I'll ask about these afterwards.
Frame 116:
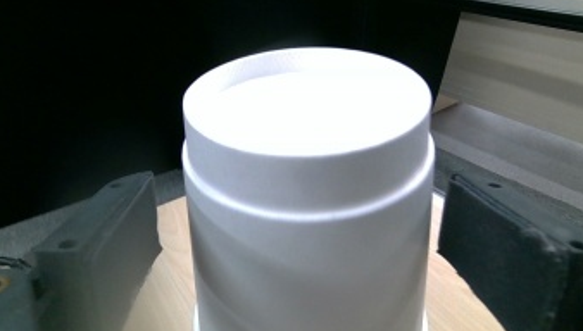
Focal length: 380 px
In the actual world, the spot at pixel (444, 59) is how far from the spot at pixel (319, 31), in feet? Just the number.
2.1

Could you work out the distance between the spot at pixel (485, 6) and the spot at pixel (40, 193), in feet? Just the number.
5.0

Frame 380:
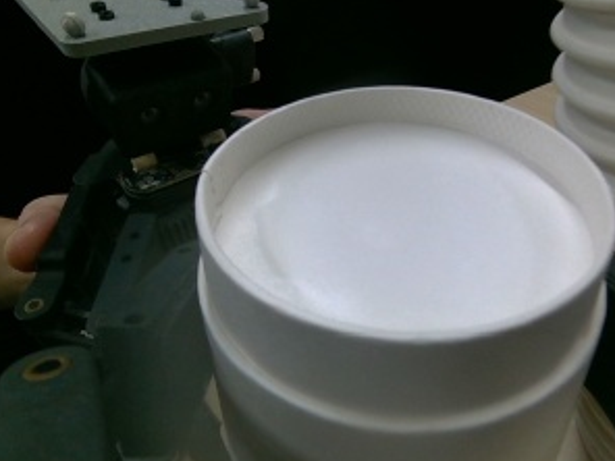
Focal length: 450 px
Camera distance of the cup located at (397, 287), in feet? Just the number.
0.2

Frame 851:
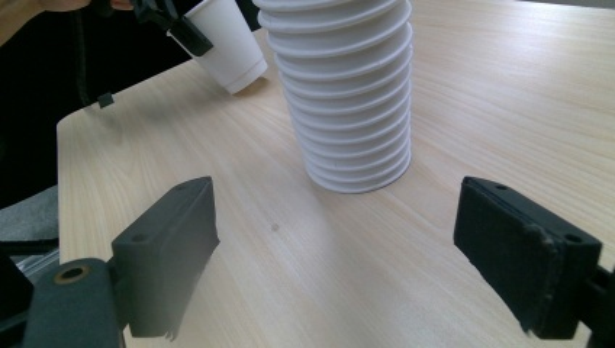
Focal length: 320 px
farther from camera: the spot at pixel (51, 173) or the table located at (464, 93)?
spot at pixel (51, 173)

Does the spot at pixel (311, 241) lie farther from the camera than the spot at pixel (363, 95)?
Yes.

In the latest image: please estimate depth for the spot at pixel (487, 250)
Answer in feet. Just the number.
0.3

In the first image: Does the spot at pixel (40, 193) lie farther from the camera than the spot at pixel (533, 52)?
No.

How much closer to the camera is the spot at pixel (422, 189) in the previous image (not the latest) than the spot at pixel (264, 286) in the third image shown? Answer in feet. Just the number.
0.4

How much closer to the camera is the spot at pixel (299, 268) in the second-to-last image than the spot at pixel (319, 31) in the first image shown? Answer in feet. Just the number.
3.8

